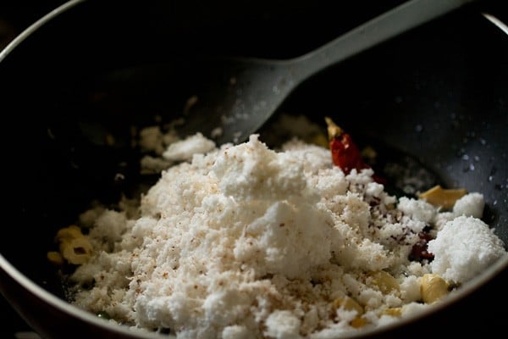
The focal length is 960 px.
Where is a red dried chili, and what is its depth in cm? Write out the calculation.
Location: (344, 148)
Endpoints: (325, 118), (357, 169)
Size in pixels = √((357 − 325)² + (169 − 118)²) = 60 px
True size ≈ 2.5 cm
Distance = focal length × true size / size in pixels = 960 × 2.5 / 60 = 40.0 cm
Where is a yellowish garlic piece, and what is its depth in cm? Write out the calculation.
Location: (443, 196)
Endpoints: (418, 197), (466, 193)
Size in pixels = √((466 − 418)² + (197 − 193)²) = 48 px
True size ≈ 1.9 cm
Distance = focal length × true size / size in pixels = 960 × 1.9 / 48 = 38.0 cm
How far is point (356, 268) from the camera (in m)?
0.339
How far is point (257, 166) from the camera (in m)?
0.320
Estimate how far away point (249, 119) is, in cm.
41.2
